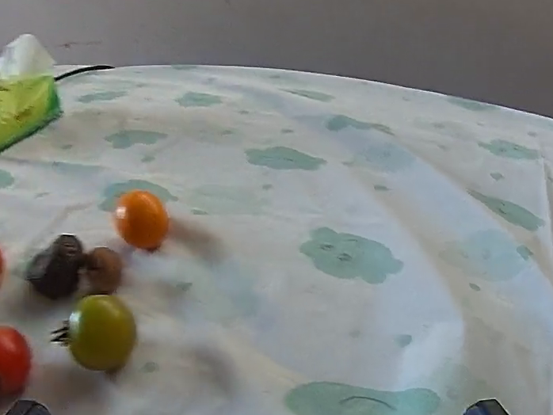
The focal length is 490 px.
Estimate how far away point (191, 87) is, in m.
0.596
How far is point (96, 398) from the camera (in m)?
0.212
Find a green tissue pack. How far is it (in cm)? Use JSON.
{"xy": [15, 98], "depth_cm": 47.7}
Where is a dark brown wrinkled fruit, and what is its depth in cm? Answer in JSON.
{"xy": [55, 270], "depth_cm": 25.9}
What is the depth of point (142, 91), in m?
0.602
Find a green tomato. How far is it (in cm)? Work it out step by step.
Position in the image: (103, 327)
Edges: (101, 295), (101, 371)
Size in pixels = 371 - 295 = 76 px
True size ≈ 3.5 cm
Distance from the camera = focal length * true size / size in pixels = 490 * 3.5 / 76 = 22.6 cm
